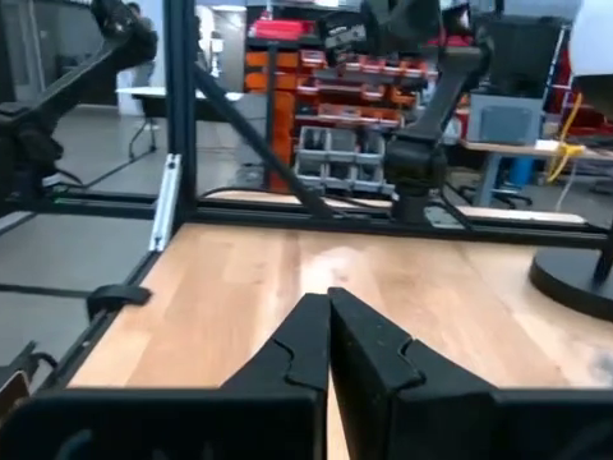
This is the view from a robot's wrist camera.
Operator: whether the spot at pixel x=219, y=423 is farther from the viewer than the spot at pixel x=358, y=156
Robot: No.
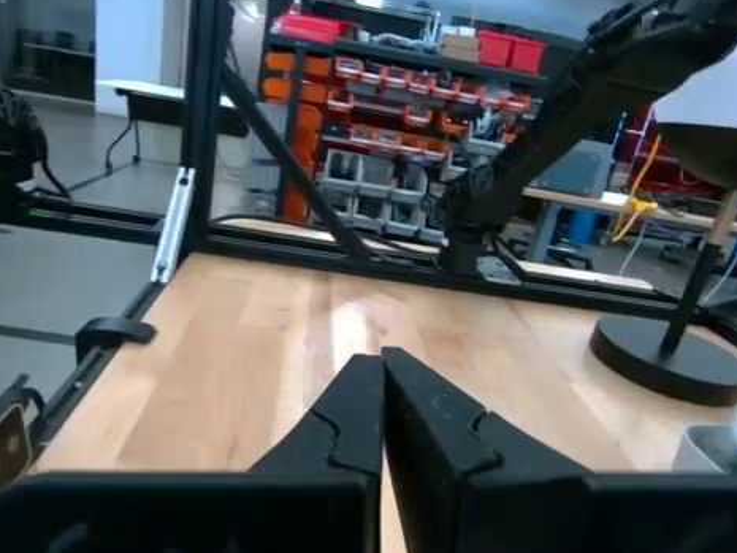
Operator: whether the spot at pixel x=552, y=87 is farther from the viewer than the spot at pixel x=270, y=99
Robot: No.
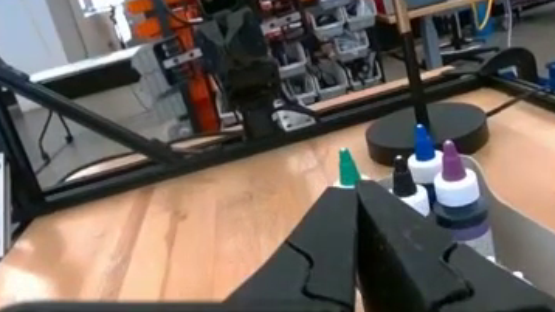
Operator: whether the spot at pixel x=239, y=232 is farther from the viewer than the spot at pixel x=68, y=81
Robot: No.
